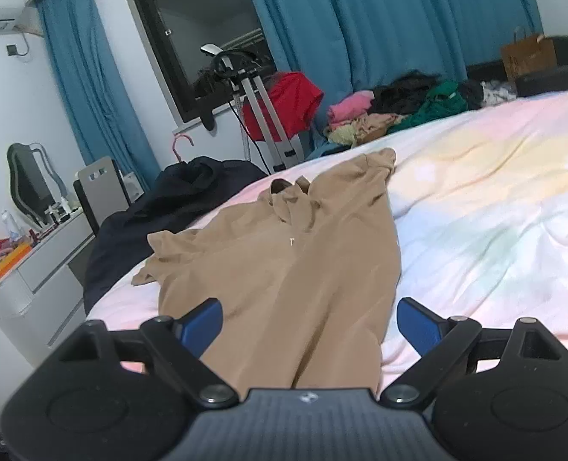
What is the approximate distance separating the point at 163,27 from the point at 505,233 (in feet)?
7.018

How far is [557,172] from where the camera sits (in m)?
0.342

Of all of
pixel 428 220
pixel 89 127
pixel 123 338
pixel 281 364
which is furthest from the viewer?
pixel 89 127

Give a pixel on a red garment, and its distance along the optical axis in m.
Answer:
(292, 99), 1.283 m

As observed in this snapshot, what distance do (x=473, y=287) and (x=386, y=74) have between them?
1.504 metres

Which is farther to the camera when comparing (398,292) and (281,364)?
(398,292)

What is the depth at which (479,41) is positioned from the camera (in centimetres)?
128.6

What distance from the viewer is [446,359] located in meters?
0.063

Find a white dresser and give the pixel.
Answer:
(36, 270)

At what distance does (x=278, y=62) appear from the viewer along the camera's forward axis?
145.0 cm

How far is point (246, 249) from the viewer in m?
0.485

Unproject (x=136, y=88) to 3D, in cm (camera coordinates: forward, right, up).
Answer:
(173.3, -96.6, 90.3)

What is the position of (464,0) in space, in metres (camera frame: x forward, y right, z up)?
(1.186, 0.961, 1.283)

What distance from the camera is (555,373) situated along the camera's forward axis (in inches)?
1.85

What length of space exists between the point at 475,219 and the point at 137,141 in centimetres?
197.3

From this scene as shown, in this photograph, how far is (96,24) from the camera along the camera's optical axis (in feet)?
4.807

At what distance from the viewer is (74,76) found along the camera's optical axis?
1585 mm

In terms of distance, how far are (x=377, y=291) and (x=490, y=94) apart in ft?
4.391
